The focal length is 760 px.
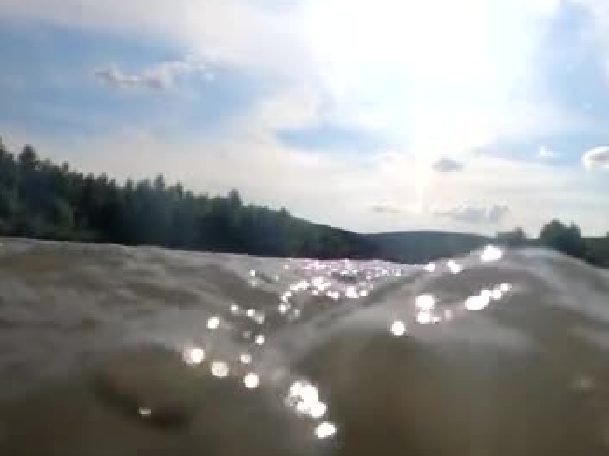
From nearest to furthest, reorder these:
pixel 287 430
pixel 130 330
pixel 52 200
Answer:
pixel 287 430 → pixel 130 330 → pixel 52 200

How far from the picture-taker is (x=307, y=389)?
5.16ft

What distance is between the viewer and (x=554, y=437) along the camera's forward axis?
1.44 m

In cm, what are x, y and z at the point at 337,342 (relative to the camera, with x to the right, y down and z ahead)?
(8, 27, 177)

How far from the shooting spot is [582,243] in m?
19.9

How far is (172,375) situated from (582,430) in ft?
2.72

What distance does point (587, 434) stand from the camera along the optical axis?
146cm

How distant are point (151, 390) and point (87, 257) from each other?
118 cm

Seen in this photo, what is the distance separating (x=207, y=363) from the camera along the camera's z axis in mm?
1674

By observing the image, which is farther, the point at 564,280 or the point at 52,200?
the point at 52,200

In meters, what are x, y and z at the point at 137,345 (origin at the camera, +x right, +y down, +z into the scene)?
(-0.38, 0.27, 1.74)

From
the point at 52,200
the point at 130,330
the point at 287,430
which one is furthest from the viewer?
the point at 52,200

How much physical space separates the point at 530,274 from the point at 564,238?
15811mm

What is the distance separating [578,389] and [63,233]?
45.8 meters

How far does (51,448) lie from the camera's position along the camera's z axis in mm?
1325

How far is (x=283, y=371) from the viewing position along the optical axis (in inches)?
65.0

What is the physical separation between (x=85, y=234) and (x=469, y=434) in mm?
50830

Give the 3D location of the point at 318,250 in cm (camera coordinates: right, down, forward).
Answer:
(98, 158, 5327)

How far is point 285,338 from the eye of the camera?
1.87 m

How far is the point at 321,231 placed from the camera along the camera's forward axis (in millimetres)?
60059

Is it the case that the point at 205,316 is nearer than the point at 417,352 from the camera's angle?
No

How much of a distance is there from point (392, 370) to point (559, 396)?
342 millimetres

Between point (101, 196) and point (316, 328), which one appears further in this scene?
point (101, 196)
